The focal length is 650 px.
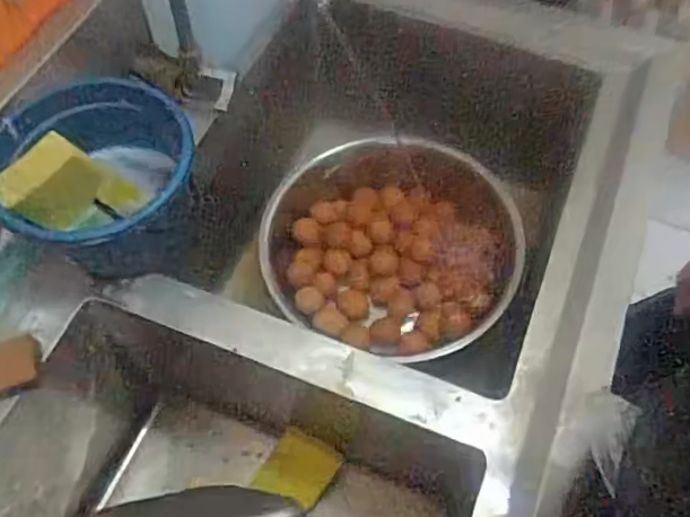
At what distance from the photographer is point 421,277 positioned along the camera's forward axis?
96.6 cm

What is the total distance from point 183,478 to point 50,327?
32.6 centimetres

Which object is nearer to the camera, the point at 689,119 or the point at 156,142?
the point at 156,142

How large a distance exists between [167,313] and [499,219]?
0.518 meters

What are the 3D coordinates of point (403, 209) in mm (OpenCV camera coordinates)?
(93, -77, 1019)

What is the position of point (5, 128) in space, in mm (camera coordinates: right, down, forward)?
(-329, -127, 660)

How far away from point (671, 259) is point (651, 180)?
0.229m

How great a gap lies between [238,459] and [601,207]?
59.1 centimetres

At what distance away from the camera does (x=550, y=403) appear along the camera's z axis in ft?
2.049

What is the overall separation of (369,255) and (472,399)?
39.6 cm

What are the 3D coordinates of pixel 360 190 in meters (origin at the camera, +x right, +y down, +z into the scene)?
(0.026, -0.108, 1.033)

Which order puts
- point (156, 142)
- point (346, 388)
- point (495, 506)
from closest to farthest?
point (495, 506), point (346, 388), point (156, 142)

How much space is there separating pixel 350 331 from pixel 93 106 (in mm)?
453

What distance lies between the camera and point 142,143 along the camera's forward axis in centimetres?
73.1

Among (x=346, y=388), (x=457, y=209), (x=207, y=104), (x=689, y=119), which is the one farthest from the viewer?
(x=689, y=119)

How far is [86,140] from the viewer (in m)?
0.721

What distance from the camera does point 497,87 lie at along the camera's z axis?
0.966 metres

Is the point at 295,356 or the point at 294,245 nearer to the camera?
the point at 295,356

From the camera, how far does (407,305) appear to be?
3.137 ft

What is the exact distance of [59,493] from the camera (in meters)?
0.847

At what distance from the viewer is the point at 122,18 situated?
82.1 cm

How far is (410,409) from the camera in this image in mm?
649

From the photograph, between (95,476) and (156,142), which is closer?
(156,142)
